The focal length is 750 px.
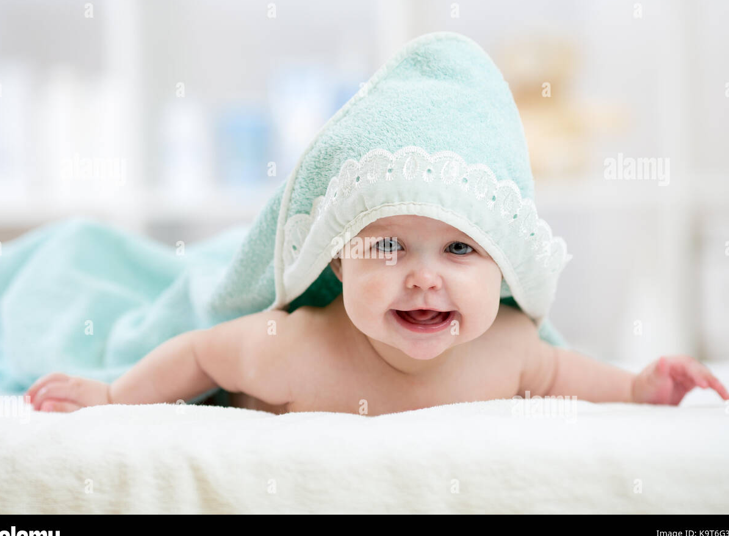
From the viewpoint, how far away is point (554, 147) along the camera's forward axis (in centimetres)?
221

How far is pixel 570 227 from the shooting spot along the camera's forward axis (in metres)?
2.47

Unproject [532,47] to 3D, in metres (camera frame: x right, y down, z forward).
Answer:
(0.49, -0.65, 2.21)

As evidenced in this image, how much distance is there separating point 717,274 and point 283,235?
1.71m

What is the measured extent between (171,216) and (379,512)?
180cm

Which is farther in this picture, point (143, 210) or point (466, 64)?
point (143, 210)

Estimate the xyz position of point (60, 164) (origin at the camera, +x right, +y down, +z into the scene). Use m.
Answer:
(-0.89, -0.30, 2.20)

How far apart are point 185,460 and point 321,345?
0.26 meters

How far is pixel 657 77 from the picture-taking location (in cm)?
224

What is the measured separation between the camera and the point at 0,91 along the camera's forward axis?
2.17 m

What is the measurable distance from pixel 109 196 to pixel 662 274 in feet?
5.46

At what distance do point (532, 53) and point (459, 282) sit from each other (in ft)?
5.46

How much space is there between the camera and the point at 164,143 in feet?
7.61

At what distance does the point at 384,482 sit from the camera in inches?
23.5

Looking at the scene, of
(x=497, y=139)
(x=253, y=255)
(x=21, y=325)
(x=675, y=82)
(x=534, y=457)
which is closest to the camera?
(x=534, y=457)

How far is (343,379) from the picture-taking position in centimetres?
85

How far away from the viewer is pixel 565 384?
94 centimetres

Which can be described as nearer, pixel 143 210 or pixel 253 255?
pixel 253 255

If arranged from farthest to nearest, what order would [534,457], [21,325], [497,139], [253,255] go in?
[21,325], [253,255], [497,139], [534,457]

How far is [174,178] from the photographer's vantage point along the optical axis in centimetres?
230

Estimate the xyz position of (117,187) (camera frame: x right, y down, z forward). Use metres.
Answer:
(-0.73, -0.24, 2.23)

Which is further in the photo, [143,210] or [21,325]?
[143,210]

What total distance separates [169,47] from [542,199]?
1275 millimetres
